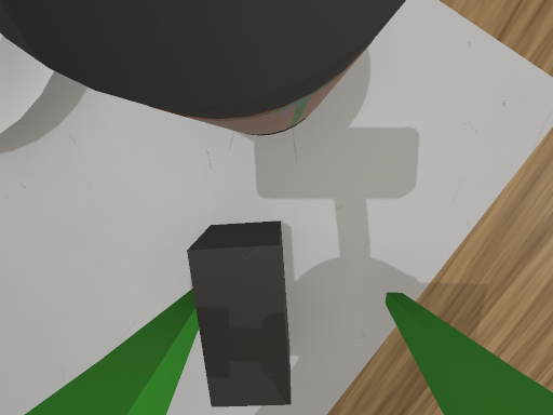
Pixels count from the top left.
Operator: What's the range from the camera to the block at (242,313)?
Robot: 4.3 in
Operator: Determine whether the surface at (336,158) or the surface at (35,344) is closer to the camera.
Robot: The surface at (336,158)
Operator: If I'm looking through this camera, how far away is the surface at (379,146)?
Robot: 4.9 in
